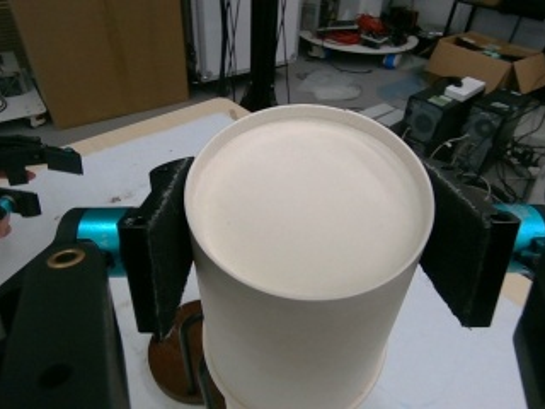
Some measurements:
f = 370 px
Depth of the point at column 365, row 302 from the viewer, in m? That's 0.074 metres.
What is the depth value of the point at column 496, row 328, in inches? Close to 16.1 inches.
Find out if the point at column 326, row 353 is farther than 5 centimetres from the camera Yes
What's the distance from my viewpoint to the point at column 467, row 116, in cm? The camera is 171.2 centimetres from the point at column 467, row 116.
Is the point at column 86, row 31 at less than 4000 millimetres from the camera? Yes
